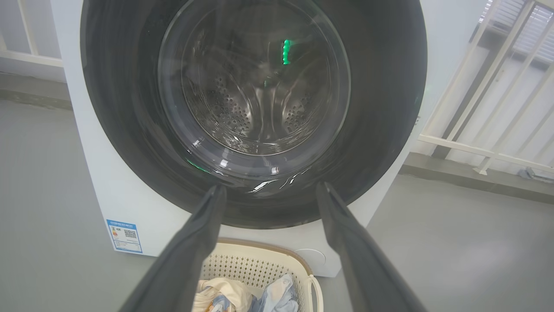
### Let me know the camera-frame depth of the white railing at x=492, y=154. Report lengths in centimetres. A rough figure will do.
133 cm.

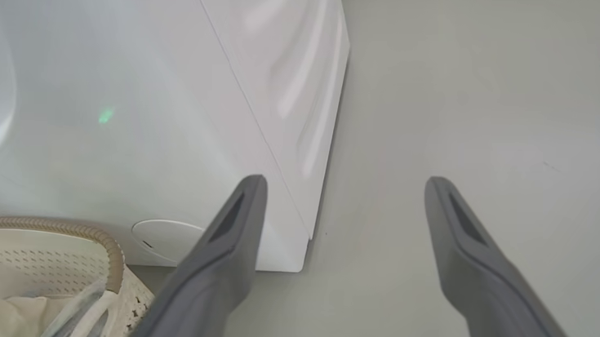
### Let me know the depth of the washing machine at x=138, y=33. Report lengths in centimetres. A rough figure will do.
22 cm.

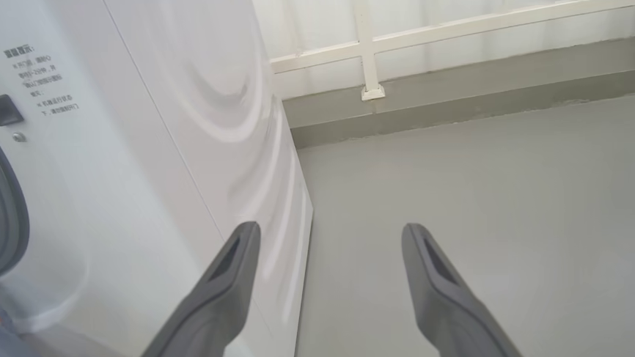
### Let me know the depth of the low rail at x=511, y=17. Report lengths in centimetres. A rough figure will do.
100 cm.

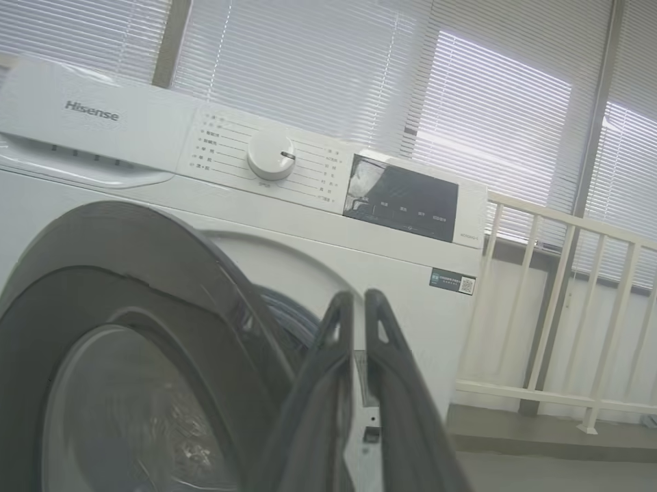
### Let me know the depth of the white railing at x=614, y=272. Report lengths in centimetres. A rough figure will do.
138 cm.

